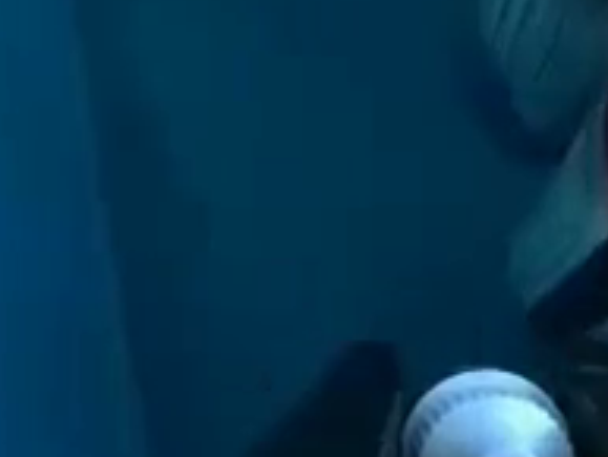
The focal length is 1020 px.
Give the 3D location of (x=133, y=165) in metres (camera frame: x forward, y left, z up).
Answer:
(0.194, 0.031, 0.012)

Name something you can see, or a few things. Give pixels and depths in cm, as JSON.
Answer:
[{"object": "teal box", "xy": [181, 108], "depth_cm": 19.7}]

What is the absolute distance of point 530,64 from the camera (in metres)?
0.161

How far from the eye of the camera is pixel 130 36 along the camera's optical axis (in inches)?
7.91

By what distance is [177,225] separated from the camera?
0.629ft

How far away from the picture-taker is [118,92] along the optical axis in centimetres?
19.8

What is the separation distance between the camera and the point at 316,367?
18.5 centimetres

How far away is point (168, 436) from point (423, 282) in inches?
2.08

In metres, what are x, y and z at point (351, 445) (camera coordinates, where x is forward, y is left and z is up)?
(0.079, -0.004, -0.017)

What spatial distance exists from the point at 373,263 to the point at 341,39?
45mm

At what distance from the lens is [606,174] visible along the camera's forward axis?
0.398ft

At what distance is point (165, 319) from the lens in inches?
7.38

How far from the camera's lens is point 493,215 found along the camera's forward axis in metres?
0.190

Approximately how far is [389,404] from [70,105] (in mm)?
126

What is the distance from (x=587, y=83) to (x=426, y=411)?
0.081 metres
